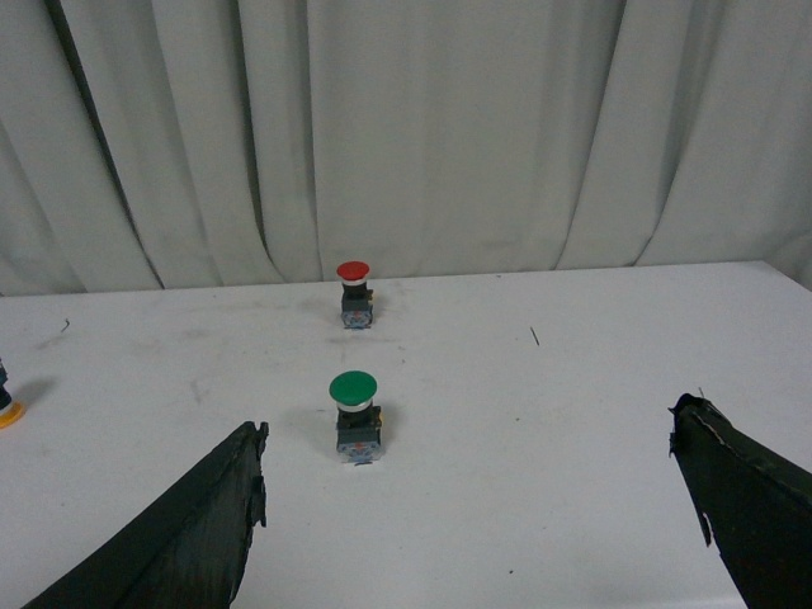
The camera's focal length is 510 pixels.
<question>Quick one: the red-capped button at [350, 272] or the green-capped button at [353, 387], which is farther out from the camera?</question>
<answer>The red-capped button</answer>
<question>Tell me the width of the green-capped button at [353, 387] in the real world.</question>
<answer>3.7 cm</answer>
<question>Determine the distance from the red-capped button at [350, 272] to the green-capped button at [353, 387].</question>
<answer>21.0 cm</answer>
